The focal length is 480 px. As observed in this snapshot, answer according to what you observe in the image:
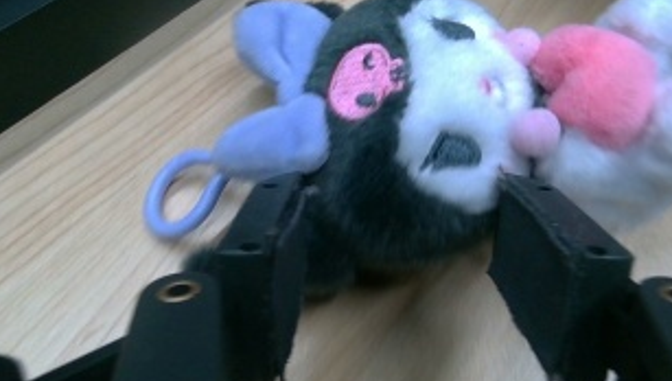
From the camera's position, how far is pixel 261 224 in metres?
0.076

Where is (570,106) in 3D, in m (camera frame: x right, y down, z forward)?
(0.047, -0.017, 0.093)

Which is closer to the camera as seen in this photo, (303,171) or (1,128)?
(303,171)

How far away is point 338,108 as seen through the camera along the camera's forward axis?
94 mm

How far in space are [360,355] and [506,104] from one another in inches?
2.73

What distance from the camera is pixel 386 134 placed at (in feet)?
0.309

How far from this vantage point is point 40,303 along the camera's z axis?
0.129m

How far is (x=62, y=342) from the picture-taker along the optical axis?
4.84 inches

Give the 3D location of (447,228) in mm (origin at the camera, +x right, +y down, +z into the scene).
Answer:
(21, 7, 90)

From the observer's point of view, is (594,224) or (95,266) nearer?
(594,224)

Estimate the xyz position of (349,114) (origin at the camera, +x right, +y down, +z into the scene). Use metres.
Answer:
(0.003, -0.015, 0.095)

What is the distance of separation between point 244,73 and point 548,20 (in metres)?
0.119

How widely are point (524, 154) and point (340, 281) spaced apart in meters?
0.046

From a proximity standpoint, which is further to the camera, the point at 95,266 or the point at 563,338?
the point at 95,266

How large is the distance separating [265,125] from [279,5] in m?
0.041

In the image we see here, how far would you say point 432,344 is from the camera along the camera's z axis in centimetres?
11.8

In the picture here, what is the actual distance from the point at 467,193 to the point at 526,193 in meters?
0.011

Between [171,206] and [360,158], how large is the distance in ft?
0.226

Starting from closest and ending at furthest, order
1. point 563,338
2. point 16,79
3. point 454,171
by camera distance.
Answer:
point 563,338 < point 454,171 < point 16,79

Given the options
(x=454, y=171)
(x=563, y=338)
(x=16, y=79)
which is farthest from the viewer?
(x=16, y=79)

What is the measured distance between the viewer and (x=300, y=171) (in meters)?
0.094

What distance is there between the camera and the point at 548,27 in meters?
0.179

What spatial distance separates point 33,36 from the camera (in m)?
0.151
